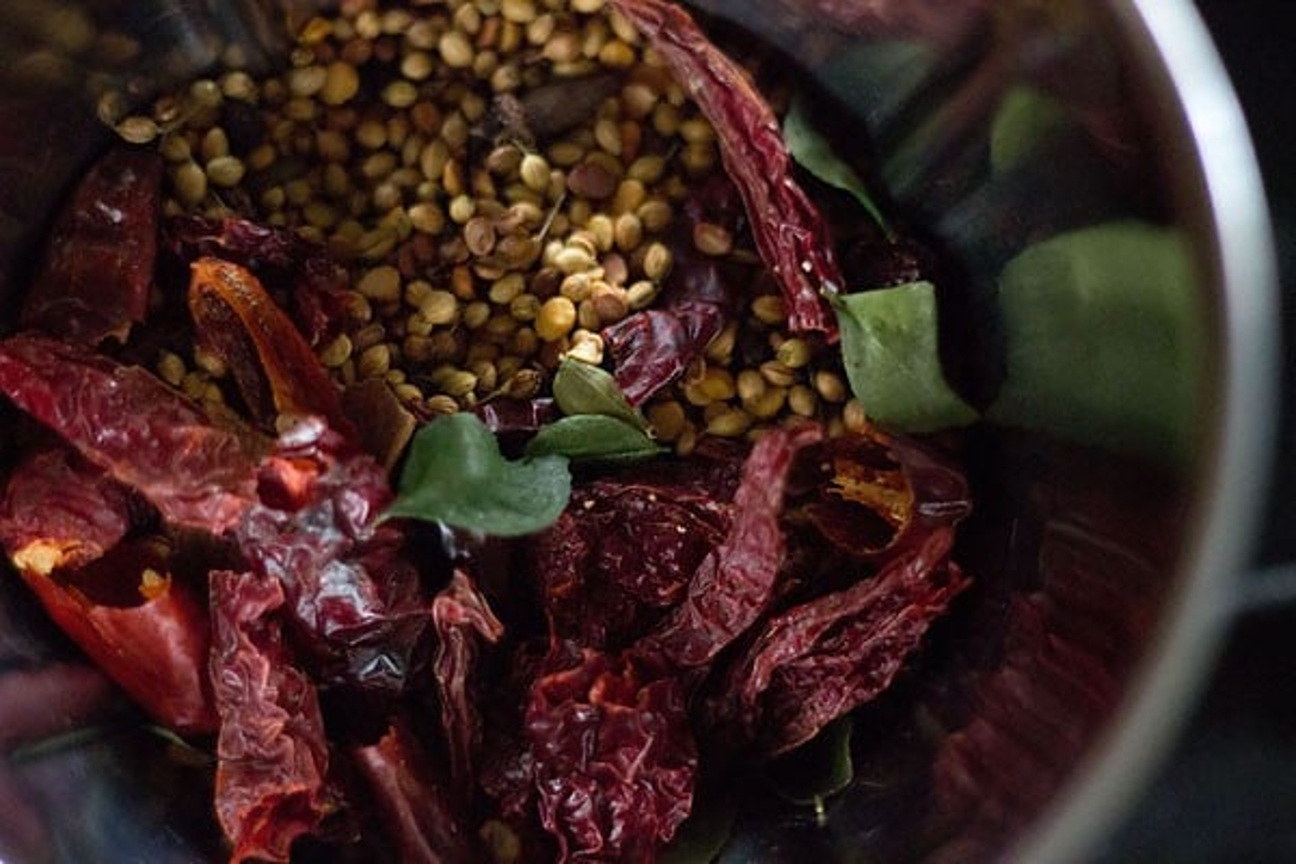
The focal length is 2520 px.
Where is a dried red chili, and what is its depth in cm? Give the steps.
Position in the image: (335, 560)
Opposite edges: (288, 433), (389, 692)
Apparent span = √((389 - 288)² + (692 - 433)²) = 278 px
True span ≈ 3.2 cm
Depth = focal length × true span / apparent span = 2520 × 3.2 / 278 = 29.0 cm
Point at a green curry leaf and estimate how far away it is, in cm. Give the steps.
Position in the image: (478, 482)
Opposite edges: (405, 465), (567, 500)
Apparent span = √((567 - 405)² + (500 - 465)²) = 166 px
True span ≈ 1.9 cm
Depth = focal length × true span / apparent span = 2520 × 1.9 / 166 = 28.8 cm
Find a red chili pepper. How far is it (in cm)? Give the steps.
Position in the image: (839, 649)
Opposite edges: (737, 726), (949, 562)
Apparent span = √((949 - 737)² + (726 - 562)²) = 268 px
True span ≈ 3.2 cm
Depth = focal length × true span / apparent span = 2520 × 3.2 / 268 = 30.1 cm
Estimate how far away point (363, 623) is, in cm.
29.5
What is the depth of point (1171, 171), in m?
0.264
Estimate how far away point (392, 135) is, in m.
0.335
